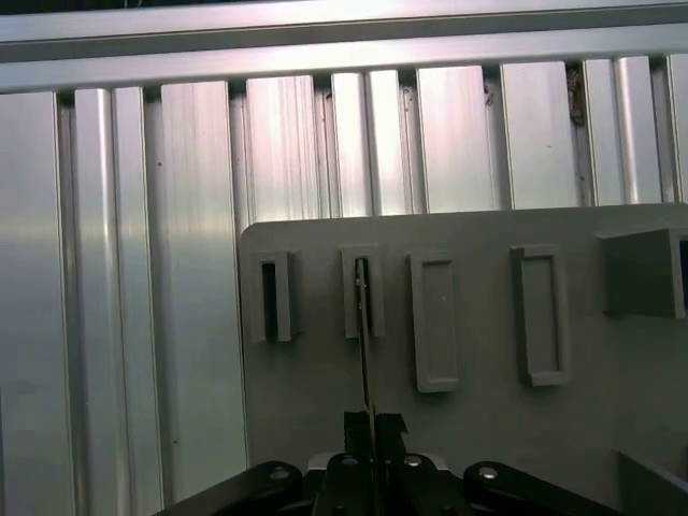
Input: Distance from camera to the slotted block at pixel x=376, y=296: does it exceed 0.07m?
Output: yes
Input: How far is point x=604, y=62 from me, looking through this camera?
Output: 0.200m
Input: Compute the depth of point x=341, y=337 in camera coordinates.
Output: 0.185m
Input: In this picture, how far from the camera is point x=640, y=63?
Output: 0.199m
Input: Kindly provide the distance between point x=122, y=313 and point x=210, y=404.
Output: 0.058m
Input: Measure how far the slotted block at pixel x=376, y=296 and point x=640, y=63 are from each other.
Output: 0.169m
